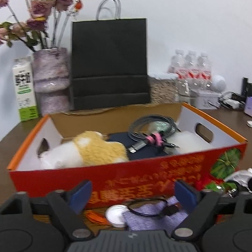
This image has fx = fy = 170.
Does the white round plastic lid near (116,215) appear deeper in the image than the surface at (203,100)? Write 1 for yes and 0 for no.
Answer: 0
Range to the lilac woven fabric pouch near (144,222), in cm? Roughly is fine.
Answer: Close to 16 centimetres.
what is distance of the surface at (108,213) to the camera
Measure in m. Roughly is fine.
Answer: 0.19 metres.
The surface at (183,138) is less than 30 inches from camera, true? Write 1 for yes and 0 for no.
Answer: 1
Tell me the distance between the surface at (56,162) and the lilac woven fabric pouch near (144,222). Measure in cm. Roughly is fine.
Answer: Best guess: 14 centimetres.
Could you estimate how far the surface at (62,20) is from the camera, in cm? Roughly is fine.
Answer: It's roughly 55 centimetres from the lens.
